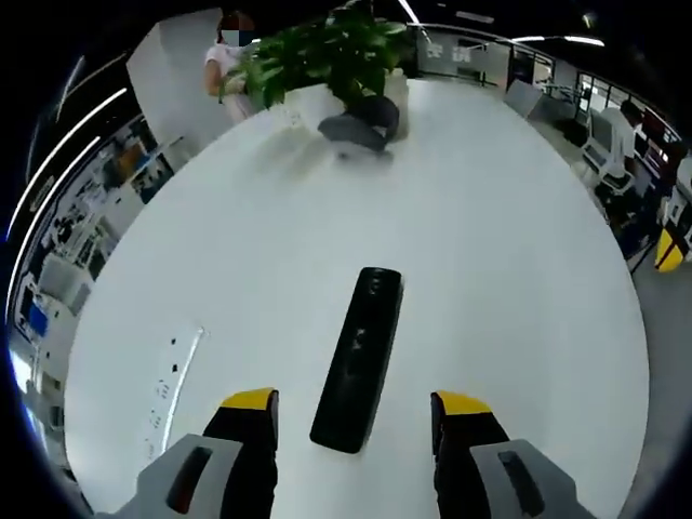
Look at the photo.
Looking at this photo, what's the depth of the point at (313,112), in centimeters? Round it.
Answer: About 37 centimeters.
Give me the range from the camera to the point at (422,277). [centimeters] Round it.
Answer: Roughly 20 centimeters.
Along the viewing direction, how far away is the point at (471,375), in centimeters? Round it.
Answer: About 15 centimeters.
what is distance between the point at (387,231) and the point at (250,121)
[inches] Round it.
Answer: Somewhere around 34 inches.
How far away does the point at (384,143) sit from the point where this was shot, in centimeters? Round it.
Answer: 29 centimeters, roughly.
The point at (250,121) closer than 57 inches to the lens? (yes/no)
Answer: yes
